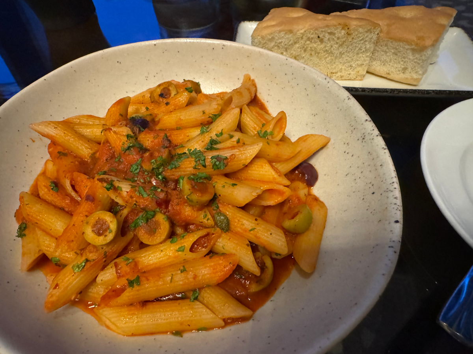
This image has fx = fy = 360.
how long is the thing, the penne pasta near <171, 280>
It's about 52 millimeters long.

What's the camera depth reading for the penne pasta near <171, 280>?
It's about 130 millimeters away.

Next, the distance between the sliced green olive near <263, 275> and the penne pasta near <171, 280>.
Roughly 34 millimeters.

